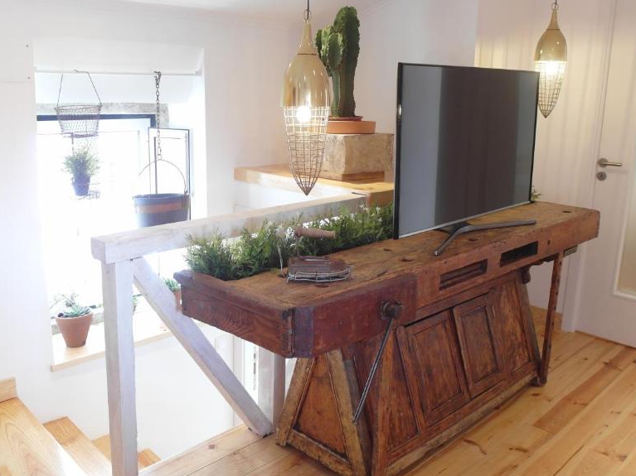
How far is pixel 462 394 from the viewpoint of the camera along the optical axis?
2452mm

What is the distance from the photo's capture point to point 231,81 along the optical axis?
3.91 metres

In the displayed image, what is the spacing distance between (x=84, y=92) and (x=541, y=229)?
256cm

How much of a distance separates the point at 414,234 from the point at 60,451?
6.11 ft

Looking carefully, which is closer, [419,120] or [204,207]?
[419,120]

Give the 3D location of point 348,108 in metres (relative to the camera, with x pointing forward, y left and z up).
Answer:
(3.33, -0.17, 0.70)

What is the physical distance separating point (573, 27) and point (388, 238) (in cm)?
196

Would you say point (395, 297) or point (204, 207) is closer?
point (395, 297)

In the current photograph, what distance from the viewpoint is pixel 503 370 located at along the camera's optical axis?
2.71m

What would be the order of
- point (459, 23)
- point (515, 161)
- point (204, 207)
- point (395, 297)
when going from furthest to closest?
point (204, 207) → point (459, 23) → point (515, 161) → point (395, 297)

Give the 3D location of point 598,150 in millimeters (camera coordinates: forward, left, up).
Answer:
(3485, -1565, 492)

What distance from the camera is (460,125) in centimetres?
234

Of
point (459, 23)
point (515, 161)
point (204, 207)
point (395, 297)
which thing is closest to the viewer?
point (395, 297)

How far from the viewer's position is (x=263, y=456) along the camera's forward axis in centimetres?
229

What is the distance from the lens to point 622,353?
3.41m

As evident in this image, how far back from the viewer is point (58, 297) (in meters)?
3.63

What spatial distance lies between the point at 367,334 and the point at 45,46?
2326mm

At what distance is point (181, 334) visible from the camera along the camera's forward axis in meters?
2.10

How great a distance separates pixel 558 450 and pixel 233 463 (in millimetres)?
1246

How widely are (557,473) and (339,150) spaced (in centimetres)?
182

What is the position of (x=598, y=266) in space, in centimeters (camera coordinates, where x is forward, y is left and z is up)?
(360, -161, -16)

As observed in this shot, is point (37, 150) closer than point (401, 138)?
No

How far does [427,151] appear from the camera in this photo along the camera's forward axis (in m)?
2.19
